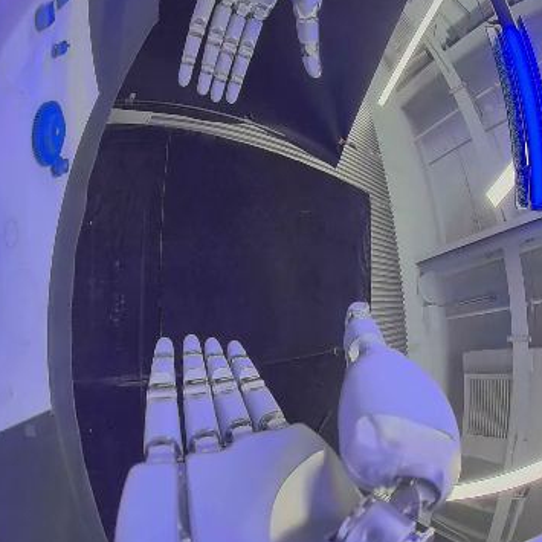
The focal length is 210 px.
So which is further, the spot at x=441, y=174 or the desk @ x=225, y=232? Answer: spot at x=441, y=174
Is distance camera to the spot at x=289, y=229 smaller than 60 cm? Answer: No.
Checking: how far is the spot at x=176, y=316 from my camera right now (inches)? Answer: 29.2
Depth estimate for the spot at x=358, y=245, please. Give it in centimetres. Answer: 113.0
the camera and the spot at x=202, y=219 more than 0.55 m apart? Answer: Yes.
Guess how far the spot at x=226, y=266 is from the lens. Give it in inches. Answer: 32.8
